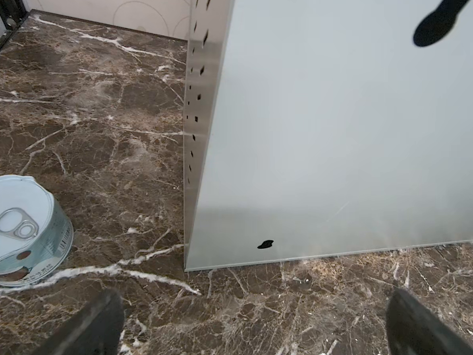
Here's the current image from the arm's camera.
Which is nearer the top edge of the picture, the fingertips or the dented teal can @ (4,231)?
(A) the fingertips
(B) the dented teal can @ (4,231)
B

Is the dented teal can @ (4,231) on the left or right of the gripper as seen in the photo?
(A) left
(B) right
A

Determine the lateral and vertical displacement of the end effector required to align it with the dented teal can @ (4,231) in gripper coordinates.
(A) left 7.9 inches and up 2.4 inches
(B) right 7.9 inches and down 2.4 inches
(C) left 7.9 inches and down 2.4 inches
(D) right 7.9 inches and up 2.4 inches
C

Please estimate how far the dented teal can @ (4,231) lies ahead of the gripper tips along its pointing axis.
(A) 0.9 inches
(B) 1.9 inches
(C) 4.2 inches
C

